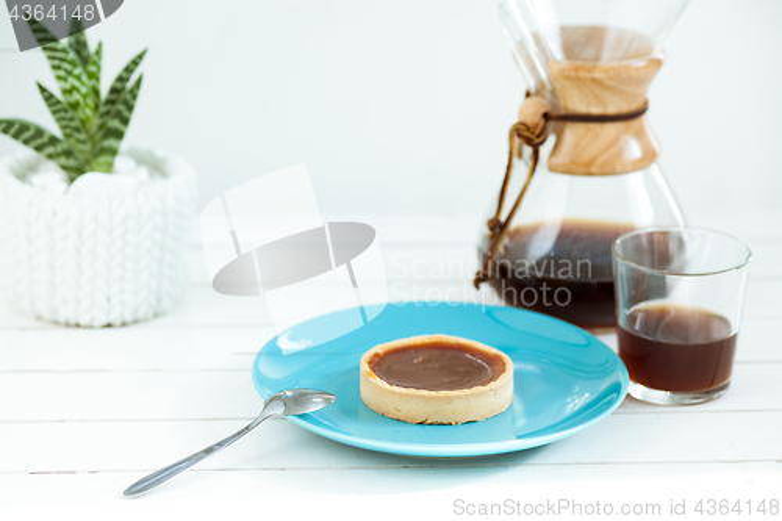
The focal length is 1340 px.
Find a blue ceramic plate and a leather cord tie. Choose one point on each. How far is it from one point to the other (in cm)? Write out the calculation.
Blue ceramic plate: pixel (529, 340), depth ≈ 82.4 cm
Leather cord tie: pixel (534, 143), depth ≈ 84.9 cm
Difference across the image ≈ 12.4 cm
Depth difference = 84.9 - 82.4 = 2.5 cm
Straight-line distance = √(difference across the image² + depth difference²) = √(12.4² + 2.5²) = 12.6 cm
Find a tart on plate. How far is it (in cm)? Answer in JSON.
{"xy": [437, 380], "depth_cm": 73.8}
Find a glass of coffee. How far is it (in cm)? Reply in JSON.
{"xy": [679, 312], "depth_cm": 77.2}
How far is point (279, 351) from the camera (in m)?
0.790
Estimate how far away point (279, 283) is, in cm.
95.0
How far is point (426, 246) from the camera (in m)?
1.026
